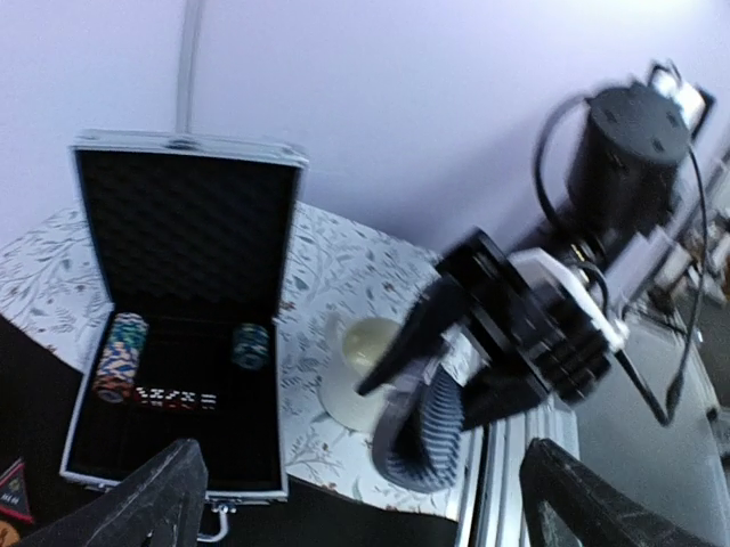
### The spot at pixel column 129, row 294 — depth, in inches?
About 15.3 inches

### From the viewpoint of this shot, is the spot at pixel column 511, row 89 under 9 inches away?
No

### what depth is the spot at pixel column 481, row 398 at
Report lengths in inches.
About 7.3 inches

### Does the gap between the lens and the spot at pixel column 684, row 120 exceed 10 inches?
No

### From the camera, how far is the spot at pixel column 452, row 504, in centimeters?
About 33.9 centimeters

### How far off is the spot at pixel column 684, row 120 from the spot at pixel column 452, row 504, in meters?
About 0.379 meters

